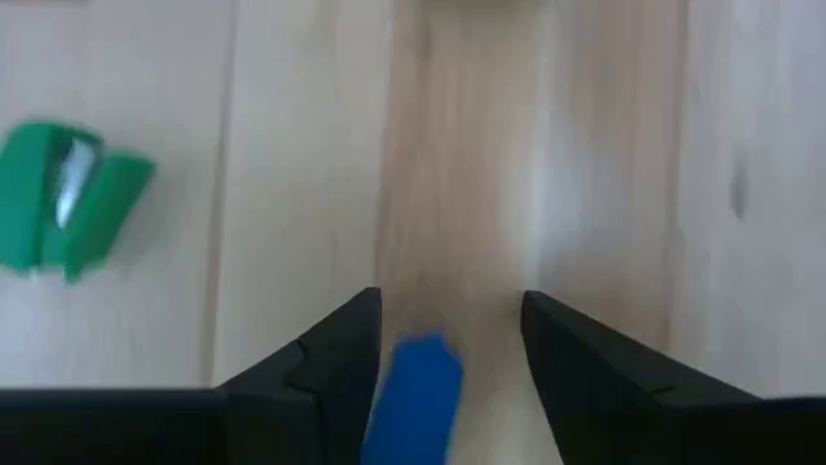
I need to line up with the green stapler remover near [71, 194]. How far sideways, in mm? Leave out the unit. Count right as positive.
-98
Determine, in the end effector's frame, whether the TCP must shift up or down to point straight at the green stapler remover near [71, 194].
up
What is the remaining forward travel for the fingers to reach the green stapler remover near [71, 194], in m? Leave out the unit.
0.008
